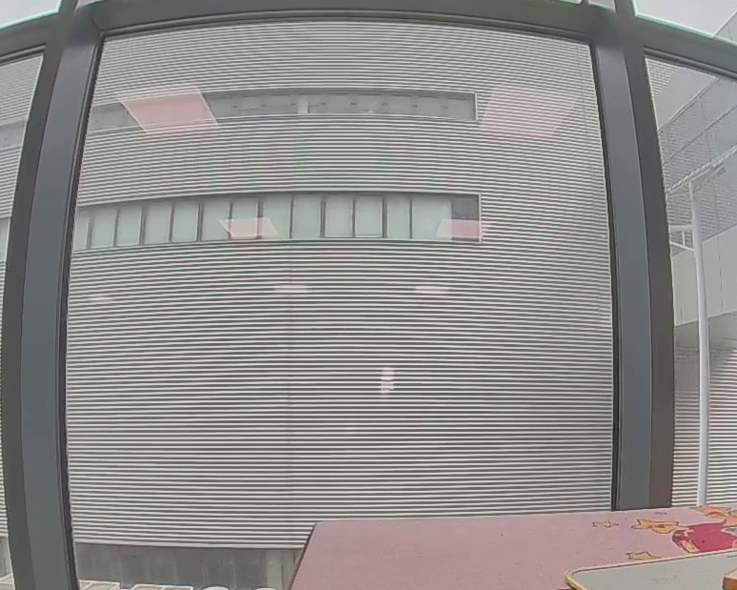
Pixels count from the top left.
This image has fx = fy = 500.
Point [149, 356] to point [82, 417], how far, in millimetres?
241mm.
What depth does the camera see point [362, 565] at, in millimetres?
467mm.
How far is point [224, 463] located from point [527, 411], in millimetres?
753mm.
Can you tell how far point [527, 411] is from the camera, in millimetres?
1154mm.
